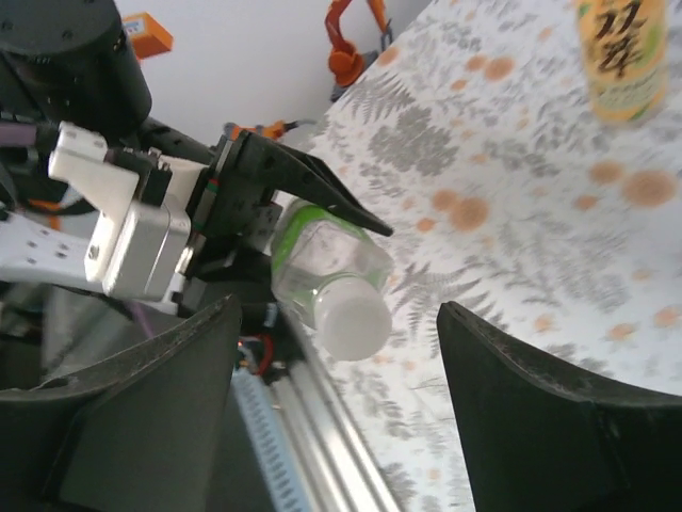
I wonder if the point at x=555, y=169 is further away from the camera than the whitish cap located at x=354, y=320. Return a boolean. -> true
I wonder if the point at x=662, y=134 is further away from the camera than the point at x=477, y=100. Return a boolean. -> false
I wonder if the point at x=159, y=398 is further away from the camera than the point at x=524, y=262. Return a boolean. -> false
